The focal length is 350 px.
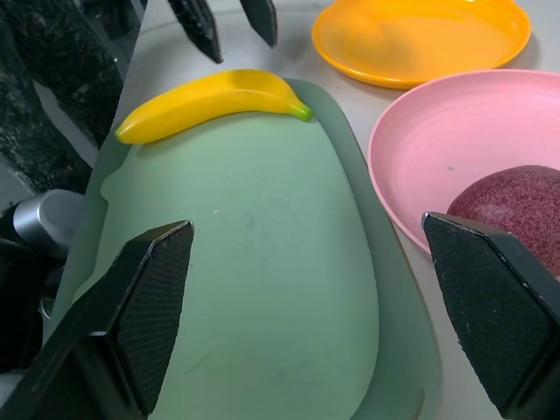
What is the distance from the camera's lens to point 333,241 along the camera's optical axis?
214 millimetres

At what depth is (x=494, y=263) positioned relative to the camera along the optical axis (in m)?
0.069

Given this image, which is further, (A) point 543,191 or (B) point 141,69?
(B) point 141,69

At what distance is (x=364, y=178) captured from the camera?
24.4 cm

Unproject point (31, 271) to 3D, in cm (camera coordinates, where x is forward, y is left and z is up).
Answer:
(37.8, 26.9, -6.9)

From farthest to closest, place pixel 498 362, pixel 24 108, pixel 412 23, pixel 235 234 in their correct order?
pixel 24 108, pixel 412 23, pixel 235 234, pixel 498 362

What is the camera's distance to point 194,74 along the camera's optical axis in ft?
1.221

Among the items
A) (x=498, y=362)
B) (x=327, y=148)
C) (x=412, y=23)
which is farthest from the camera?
(x=412, y=23)

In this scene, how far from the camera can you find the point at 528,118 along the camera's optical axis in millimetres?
259

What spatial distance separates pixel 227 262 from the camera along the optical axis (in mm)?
216

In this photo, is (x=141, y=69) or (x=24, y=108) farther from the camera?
(x=24, y=108)

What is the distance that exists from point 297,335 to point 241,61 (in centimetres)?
30.2

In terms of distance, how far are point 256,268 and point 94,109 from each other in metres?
0.819

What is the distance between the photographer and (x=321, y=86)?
0.325m

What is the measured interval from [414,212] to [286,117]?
0.135 meters

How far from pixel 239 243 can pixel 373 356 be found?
103 mm

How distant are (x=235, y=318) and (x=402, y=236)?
0.111 m

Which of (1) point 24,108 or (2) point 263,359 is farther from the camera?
(1) point 24,108

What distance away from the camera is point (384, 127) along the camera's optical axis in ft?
0.818

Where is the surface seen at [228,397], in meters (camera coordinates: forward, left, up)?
(0.168, 0.023, -0.093)

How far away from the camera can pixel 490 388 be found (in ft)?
0.232

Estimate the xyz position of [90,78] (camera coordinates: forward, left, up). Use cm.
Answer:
(79.9, 43.2, 30.8)

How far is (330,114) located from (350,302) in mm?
167
